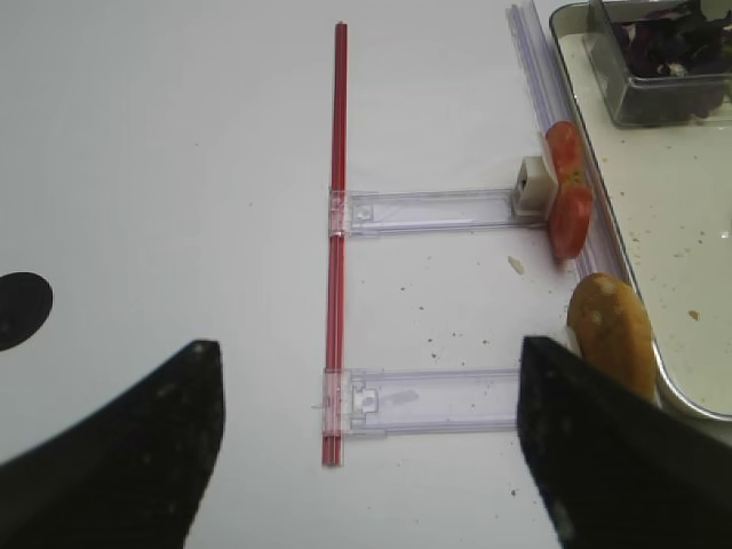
* **end effector lateral offset to the red strip at <335, 229>:** Left by 21 mm.
* **the red strip at <335, 229> axial distance ahead of gripper:** 276 mm.
